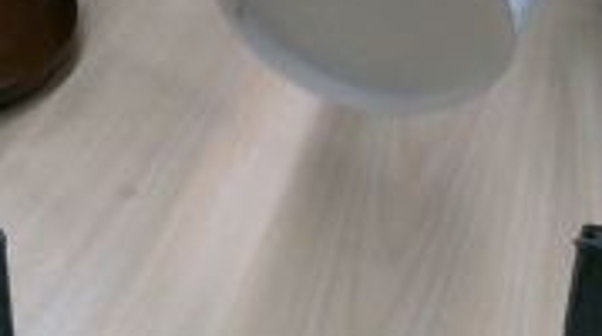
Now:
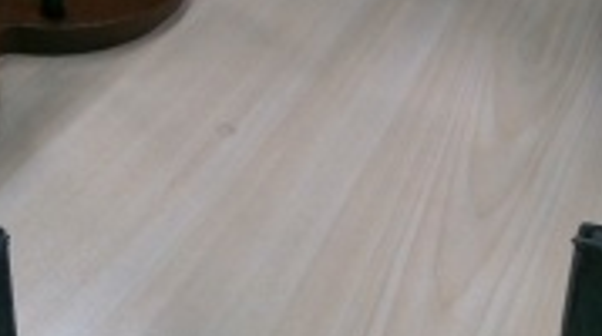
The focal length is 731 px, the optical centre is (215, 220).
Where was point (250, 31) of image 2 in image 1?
[146, 79]
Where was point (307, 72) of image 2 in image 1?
[208, 118]
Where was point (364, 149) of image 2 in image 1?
[271, 197]
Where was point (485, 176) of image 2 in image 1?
[395, 211]
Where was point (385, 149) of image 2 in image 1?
[291, 195]
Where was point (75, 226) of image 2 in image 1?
out of view
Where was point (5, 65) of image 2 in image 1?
out of view
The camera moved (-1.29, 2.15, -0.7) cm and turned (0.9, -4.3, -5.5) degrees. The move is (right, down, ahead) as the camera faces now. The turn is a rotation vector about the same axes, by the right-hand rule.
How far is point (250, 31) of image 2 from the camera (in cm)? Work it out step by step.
In image 1: (146, 79)
Lens distortion: small
Corrected for the turn = (146, 79) rotated by (-0.9, 4.3, 5.5) degrees = (214, 88)
Shift in y = 88 − 31 = 57 px
Pixels from centre = 88 − 220 = -132 px
Depth = (focal length × move down − pixels from centre × move ahead) ÷ shift = (731 × 2.15 − (-132) × (-0.7)) ÷ 57 = (1571.65 − 92.4) ÷ 57 = 1479.25 ÷ 57 = 26.0 cm
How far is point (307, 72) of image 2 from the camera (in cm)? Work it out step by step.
In image 1: (208, 118)
Lens distortion: small
Corrected for the turn = (208, 118) rotated by (-0.9, 4.3, 5.5) degrees = (272, 132)
Shift in y = 132 − 72 = 60 px
Pixels from centre = 132 − 220 = -88 px
Depth = (focal length × move down − pixels from centre × move ahead) ÷ shift = (731 × 2.15 − (-88) × (-0.7)) ÷ 60 = (1571.65 − 61.6) ÷ 60 = 1510.05 ÷ 60 = 25.2 cm
